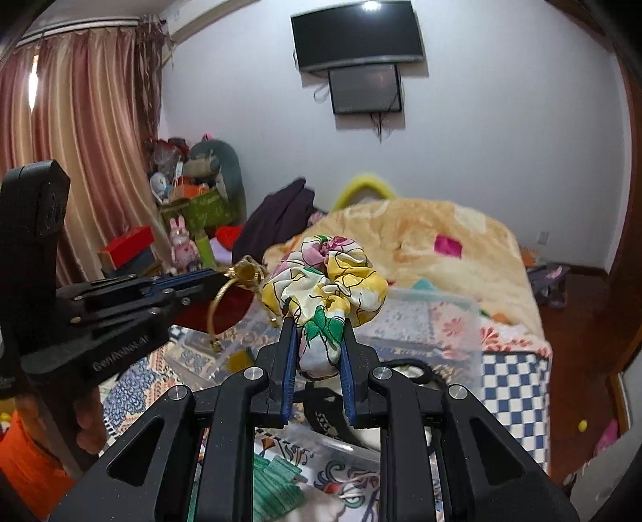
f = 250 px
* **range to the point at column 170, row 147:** 62.3 inches.
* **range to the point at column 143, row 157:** 60.1 inches.
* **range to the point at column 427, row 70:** 37.7 inches.
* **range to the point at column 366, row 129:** 51.0 inches.
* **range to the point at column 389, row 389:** 2.6 inches.
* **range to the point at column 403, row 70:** 39.8 inches.
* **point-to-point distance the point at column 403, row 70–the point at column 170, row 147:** 69.3 inches.
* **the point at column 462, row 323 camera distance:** 8.4 inches.
